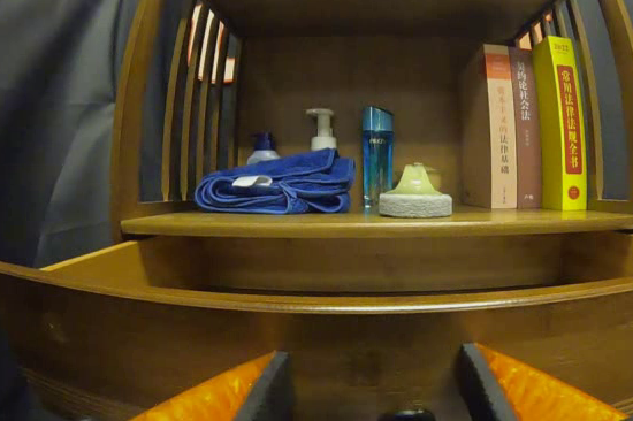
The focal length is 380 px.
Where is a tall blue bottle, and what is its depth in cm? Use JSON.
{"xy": [375, 116], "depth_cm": 66.0}
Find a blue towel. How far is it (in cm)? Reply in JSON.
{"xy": [309, 185], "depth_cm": 46.4}
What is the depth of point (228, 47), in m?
0.655
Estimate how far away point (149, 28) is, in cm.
35.1
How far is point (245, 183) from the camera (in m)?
0.445
